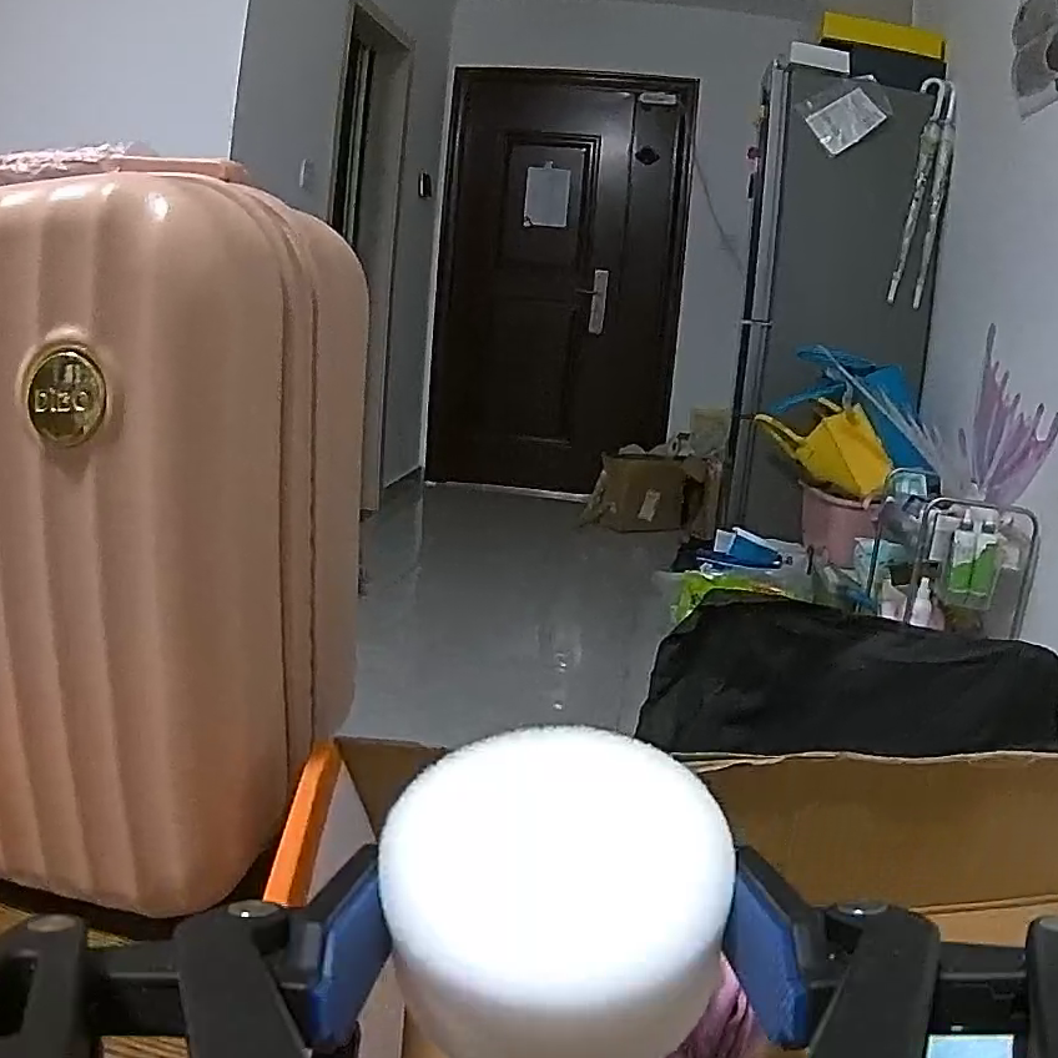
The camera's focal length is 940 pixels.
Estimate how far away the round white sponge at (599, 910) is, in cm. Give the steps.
Actual size ≈ 4.9 cm
Opposite edges: (383, 910), (729, 910)
Size in the image = 729 - 383 = 346 px
Distance = focal length · actual size / size in the image = 940 · 4.9 / 346 = 13.3 cm
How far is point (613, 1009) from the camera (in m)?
0.119
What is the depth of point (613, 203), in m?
4.097
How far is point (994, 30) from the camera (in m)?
1.879
